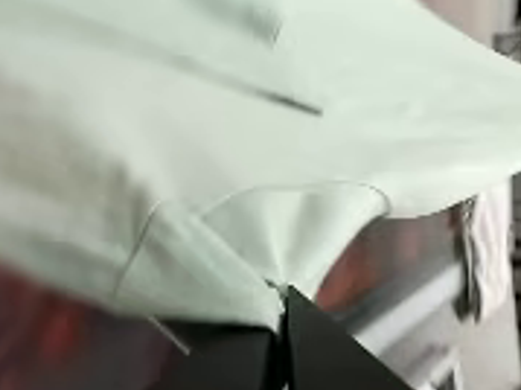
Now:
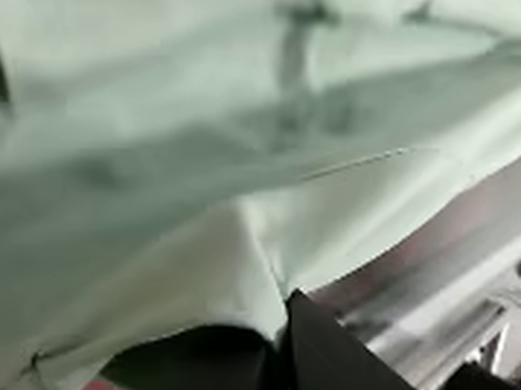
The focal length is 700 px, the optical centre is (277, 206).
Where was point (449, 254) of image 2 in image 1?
[368, 291]
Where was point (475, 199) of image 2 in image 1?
[378, 239]
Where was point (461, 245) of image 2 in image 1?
[378, 283]
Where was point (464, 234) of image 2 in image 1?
[377, 272]
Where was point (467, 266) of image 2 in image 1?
[391, 302]
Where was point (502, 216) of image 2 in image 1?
[413, 256]
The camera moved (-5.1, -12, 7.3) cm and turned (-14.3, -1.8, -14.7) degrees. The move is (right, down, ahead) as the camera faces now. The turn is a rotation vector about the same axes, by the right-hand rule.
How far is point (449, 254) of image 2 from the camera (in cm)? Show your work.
Match in image 1: (368, 291)
Lens distortion: small
With the camera's turn undone = (368, 291) rotated by (14.3, 1.8, 14.7) degrees = (388, 141)
Shift in y = 141 - 254 = -113 px
Pixels from centre = 141 - 206 = -65 px
Depth = (focal length · move down - pixels from centre · move ahead) / shift = (700 · (-12) - (-65) · 7.3) / (-113) = (-8400 - (-474.5)) / (-113) = -7925.5 / (-113) = 70.1 cm
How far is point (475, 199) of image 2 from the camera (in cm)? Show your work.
Match in image 1: (378, 239)
Lens distortion: small
With the camera's turn undone = (378, 239) rotated by (14.3, 1.8, 14.7) degrees = (413, 92)
Shift in y = 92 - 199 = -107 px
Pixels from centre = 92 - 206 = -114 px
Depth = (focal length · move down - pixels from centre · move ahead) / shift = (700 · (-12) - (-114) · 7.3) / (-107) = (-8400 - (-832.2)) / (-107) = -7567.8 / (-107) = 70.7 cm
